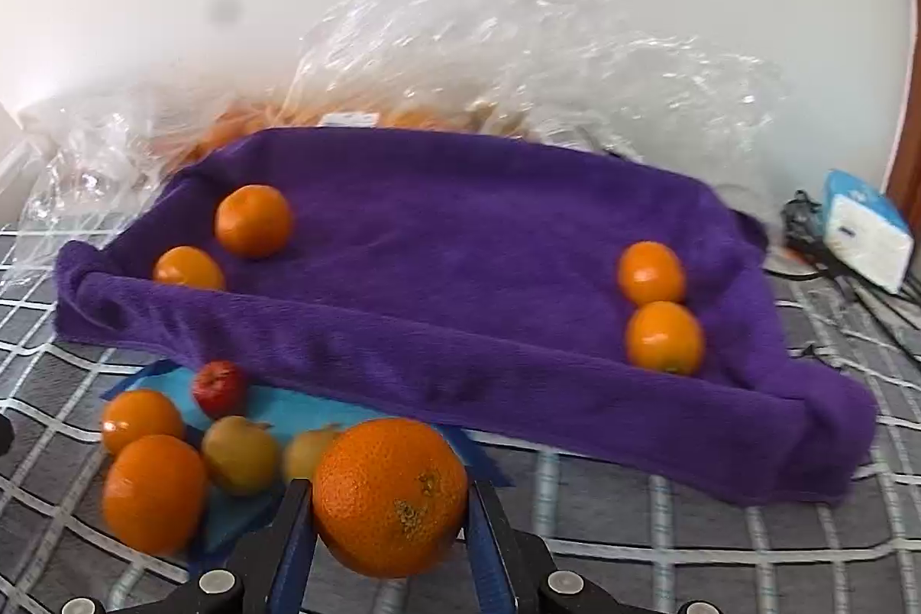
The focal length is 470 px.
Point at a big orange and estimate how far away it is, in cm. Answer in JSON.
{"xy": [390, 496], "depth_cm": 10.0}
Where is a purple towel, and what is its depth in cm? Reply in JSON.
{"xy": [458, 281], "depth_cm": 22.4}
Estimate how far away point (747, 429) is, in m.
0.12
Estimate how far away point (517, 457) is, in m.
0.16
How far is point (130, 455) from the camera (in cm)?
12.7
